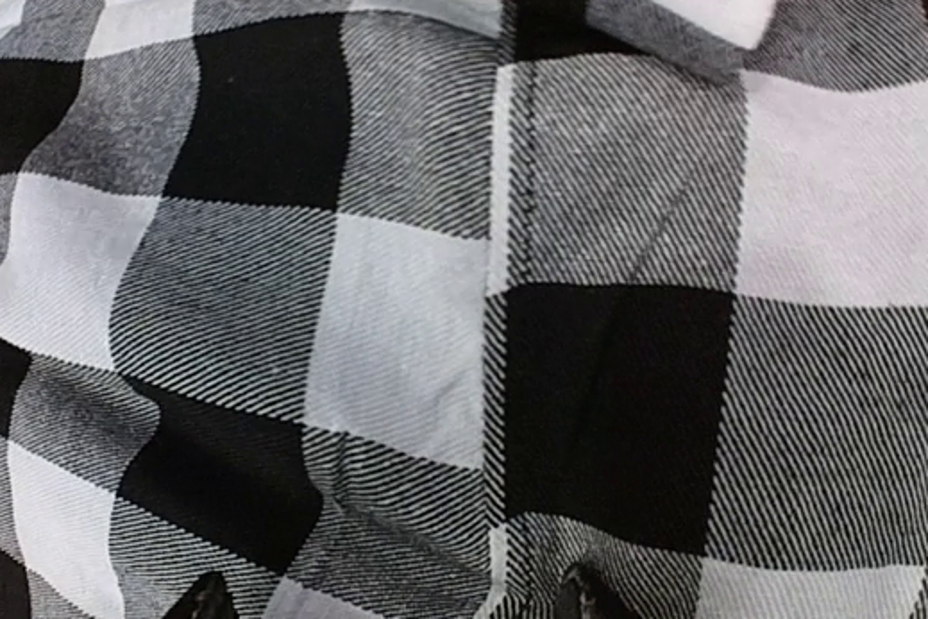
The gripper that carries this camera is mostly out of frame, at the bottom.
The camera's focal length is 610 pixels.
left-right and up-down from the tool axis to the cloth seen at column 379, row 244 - 0.002 m to the left and 0.050 m up.
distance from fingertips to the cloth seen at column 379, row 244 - 0.060 m.
